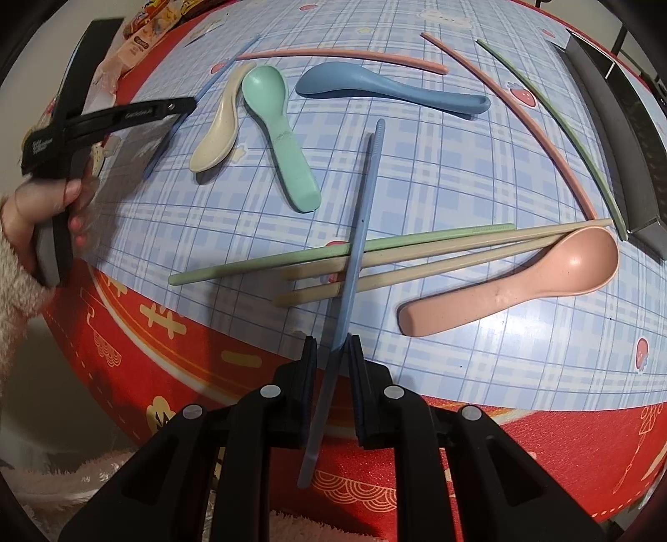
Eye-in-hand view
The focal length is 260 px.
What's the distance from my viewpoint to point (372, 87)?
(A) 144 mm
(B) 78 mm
(A) 144 mm
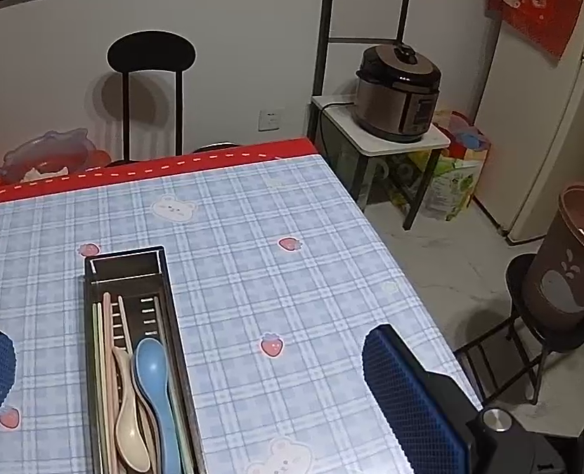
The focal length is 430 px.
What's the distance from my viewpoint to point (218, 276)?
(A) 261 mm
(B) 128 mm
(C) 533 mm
(C) 533 mm
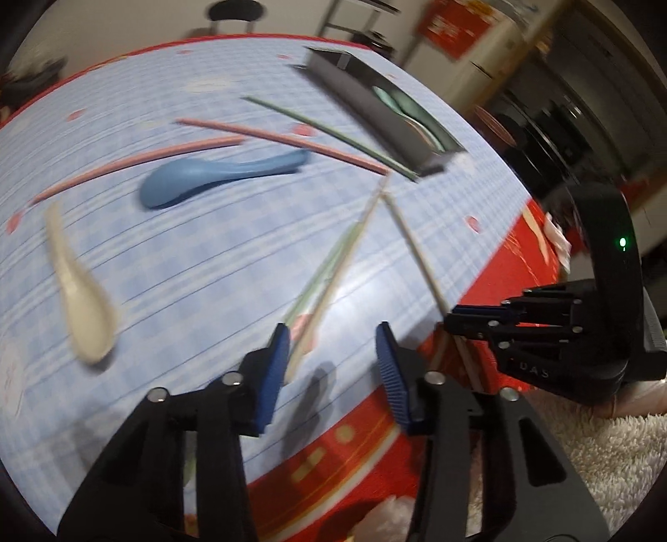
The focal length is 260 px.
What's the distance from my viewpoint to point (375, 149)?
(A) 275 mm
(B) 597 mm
(A) 275 mm
